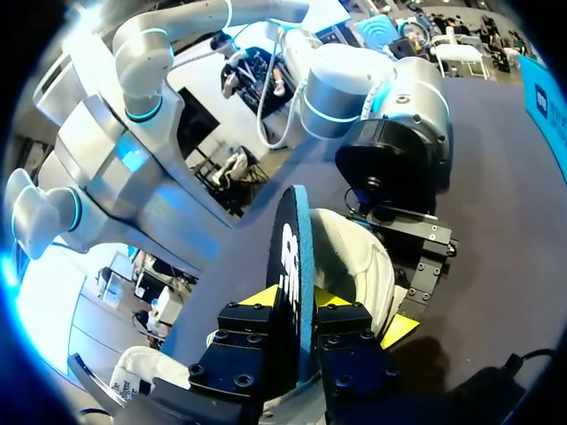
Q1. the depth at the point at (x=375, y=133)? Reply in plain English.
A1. Somewhere near 4.0 inches.

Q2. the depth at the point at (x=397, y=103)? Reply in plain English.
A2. Somewhere near 5.8 inches.

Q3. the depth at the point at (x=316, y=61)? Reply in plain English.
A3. Somewhere near 6.9 inches.

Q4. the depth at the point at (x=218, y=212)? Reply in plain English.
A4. Somewhere near 29.2 inches.

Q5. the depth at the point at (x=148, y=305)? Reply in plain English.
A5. Somewhere near 64.4 inches.

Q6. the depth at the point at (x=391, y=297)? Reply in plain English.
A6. Somewhere near 4.2 inches.

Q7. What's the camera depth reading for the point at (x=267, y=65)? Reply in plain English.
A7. It's about 45.2 inches away.

